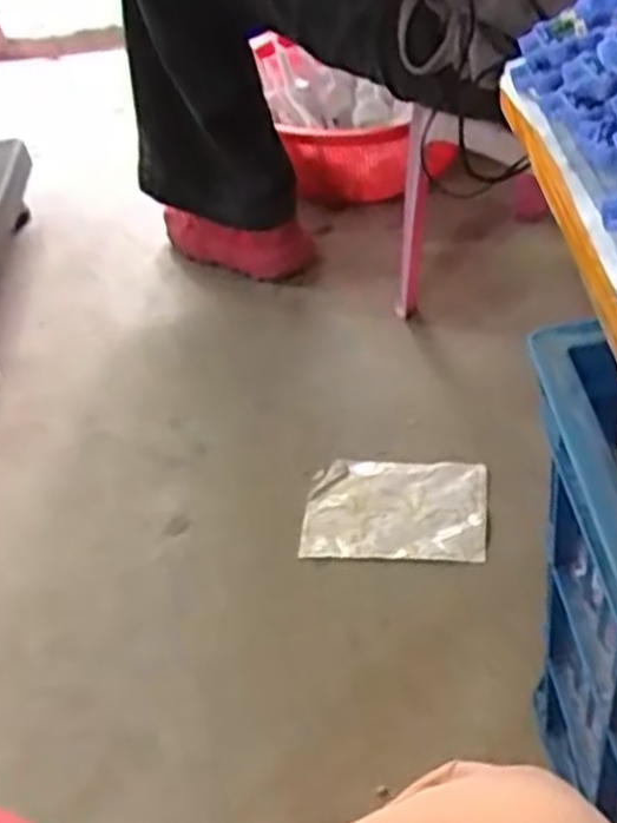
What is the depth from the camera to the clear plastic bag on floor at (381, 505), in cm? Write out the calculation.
Opposite edges: (304, 507), (488, 512)
True size across the line of sight ≈ 20.2 cm
Apparent size = √((488 − 304)² + (512 − 507)²) = 184 px
Focal length ≈ 900 px
Depth = focal length × true size / apparent size = 900 × 20.2 / 184 = 98.8 cm
